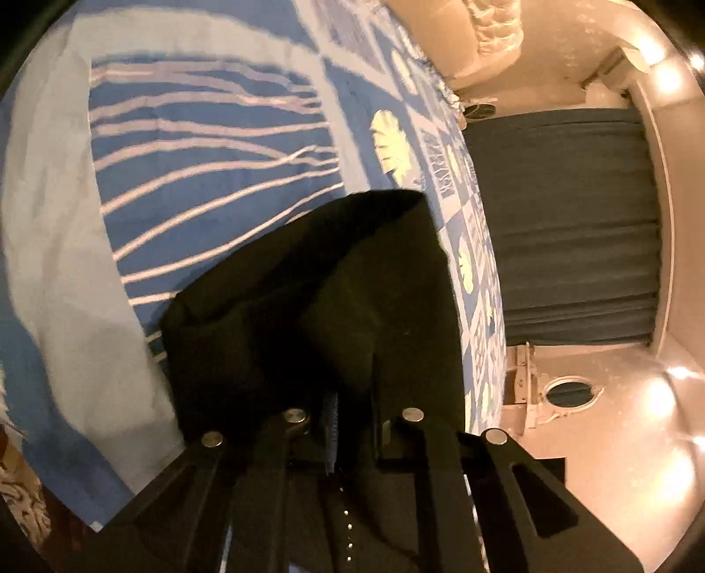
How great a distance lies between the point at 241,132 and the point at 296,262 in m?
0.074

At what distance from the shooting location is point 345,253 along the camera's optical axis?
147 millimetres

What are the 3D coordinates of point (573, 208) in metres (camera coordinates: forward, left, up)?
(2.102, -2.407, 0.944)

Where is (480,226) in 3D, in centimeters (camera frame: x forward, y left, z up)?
(104.3, -54.9, 29.4)

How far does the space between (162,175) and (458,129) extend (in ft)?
4.835

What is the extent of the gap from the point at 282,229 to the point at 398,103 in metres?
0.374

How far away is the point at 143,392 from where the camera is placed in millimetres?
65

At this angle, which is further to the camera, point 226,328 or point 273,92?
point 273,92

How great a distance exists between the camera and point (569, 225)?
220.1 cm

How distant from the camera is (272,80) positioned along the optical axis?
0.128m

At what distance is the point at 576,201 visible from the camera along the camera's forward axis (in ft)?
6.717

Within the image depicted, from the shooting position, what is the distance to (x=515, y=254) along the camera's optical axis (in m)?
2.670

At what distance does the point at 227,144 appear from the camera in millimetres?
102

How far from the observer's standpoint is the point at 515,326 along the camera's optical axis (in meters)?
2.999

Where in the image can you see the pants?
[352,287]

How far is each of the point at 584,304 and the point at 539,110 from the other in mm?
2337

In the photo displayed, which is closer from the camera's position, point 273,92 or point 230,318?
point 230,318

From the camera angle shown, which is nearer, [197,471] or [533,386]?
[197,471]
